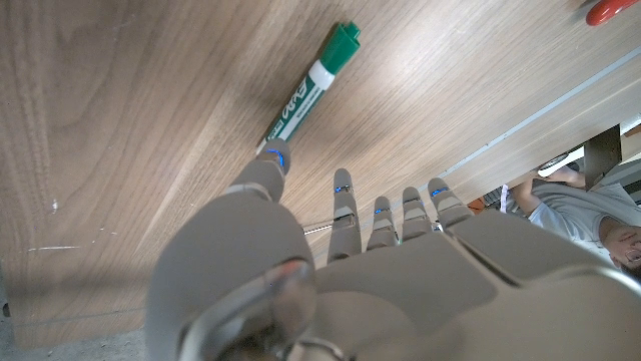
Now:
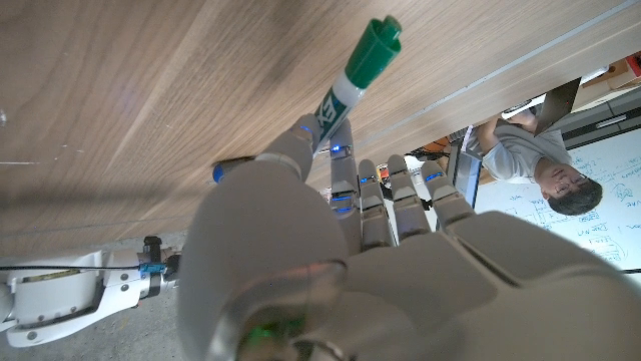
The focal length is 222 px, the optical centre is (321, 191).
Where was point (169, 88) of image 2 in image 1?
[193, 169]
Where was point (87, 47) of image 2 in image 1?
[127, 140]
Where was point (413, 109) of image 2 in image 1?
[433, 172]
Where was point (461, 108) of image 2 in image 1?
[487, 167]
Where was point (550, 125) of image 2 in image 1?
[601, 178]
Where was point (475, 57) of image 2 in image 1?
[487, 116]
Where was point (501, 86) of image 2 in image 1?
[526, 142]
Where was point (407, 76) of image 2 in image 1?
[419, 140]
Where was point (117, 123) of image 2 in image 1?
[148, 205]
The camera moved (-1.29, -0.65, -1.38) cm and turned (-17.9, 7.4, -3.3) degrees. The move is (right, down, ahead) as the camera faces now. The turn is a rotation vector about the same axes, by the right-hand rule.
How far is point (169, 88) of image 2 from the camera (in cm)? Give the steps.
Same point in image 1: (193, 169)
Lens distortion: small, but non-square pixels can throw off triangulation
Depth ≈ 18.9 cm
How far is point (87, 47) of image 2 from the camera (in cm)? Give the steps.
Same point in image 1: (127, 140)
Lens distortion: small, but non-square pixels can throw off triangulation
Depth ≈ 14.0 cm
